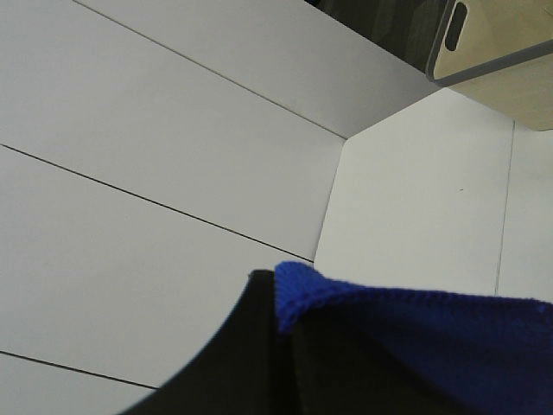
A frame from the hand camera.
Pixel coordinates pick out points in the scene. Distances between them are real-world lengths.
dist the spot at pixel [240, 271] to the spot at pixel [423, 153]: 54.6 cm.
the spot at pixel [149, 167] observed depth: 108.3 cm.
depth reading for the spot at pixel [183, 76]: 116.9 cm.
lens-to-spot at pixel [92, 330] distance: 95.8 cm.
range offset the spot at pixel [240, 271] behind the spot at pixel [423, 153]: 19.2 cm.
farther from lens, the spot at pixel [191, 142] or the spot at pixel [382, 33]: The spot at pixel [382, 33].
